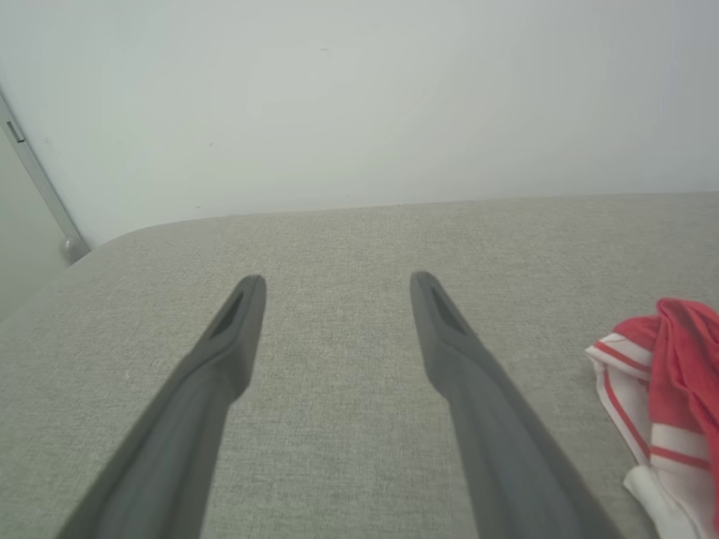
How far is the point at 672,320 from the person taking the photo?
16.3 cm

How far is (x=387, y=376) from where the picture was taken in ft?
0.73

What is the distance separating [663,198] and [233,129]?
58.9 cm

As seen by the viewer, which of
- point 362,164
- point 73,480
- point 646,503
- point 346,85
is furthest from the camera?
point 362,164

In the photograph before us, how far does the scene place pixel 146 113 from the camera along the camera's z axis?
1.918ft

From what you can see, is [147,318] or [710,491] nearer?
[710,491]

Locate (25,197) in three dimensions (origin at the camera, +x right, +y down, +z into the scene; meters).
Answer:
(-0.612, -0.132, 0.639)

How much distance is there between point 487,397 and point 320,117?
1.834 ft

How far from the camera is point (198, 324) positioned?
11.01 inches

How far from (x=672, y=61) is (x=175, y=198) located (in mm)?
809

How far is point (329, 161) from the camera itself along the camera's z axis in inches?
23.39

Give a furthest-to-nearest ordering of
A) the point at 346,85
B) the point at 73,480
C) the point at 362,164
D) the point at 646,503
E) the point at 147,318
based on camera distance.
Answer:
the point at 362,164 → the point at 346,85 → the point at 147,318 → the point at 73,480 → the point at 646,503

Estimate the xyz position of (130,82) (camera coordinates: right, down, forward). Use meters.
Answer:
(-0.363, -0.297, 0.556)

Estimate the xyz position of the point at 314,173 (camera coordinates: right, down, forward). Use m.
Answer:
(-0.074, -0.162, 0.610)

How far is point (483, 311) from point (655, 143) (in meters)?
0.49

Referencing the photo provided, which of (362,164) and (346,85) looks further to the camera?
(362,164)

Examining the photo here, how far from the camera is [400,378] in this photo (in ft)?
0.72

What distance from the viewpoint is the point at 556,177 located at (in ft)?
1.86

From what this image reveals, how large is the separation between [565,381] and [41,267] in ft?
2.85

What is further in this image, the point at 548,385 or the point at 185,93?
the point at 185,93

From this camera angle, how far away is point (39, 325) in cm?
31.3

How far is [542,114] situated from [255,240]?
44.4cm

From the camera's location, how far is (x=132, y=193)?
26.81 inches
